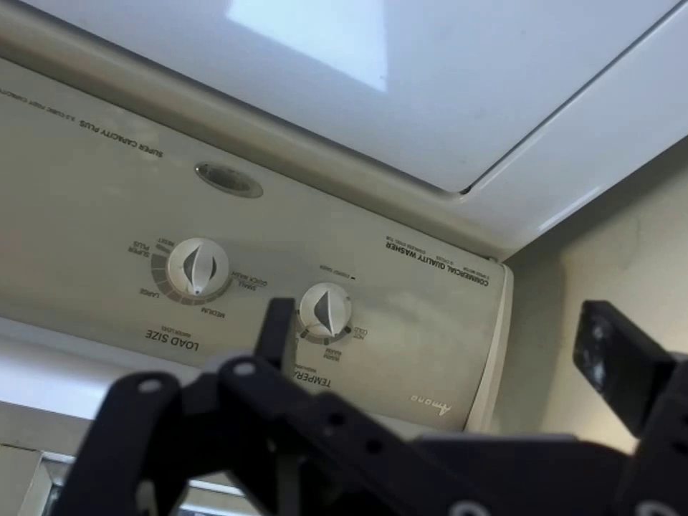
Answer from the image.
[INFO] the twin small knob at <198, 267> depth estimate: 32.9 cm.
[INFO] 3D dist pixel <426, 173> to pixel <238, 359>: 32.1 cm.
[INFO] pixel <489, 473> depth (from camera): 8.7 cm.
